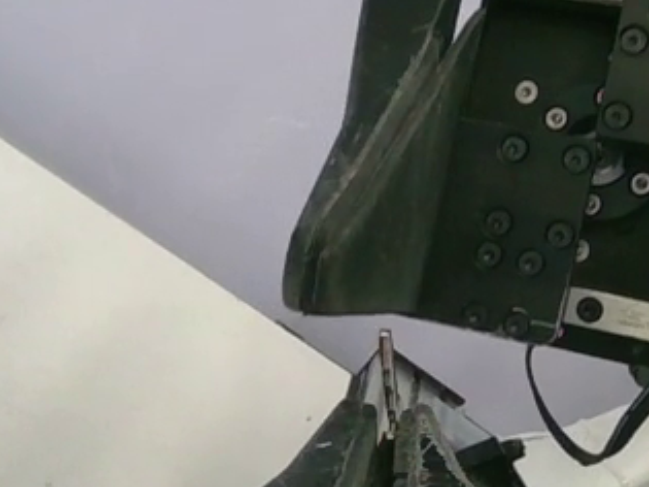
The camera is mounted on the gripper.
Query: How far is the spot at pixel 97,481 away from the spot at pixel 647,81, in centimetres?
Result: approx. 40.5 centimeters
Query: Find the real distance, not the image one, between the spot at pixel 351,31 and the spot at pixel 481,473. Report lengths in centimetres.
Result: approx. 37.1 centimeters
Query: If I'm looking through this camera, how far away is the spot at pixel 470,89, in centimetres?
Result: approx. 21.3 centimeters
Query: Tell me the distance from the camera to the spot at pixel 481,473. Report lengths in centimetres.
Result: approx. 45.4 centimeters
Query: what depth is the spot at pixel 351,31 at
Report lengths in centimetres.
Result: approx. 69.1 centimeters
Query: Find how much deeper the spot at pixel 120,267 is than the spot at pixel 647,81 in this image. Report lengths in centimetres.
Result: approx. 47.4 centimeters
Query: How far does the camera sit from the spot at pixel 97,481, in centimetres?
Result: approx. 50.7 centimeters
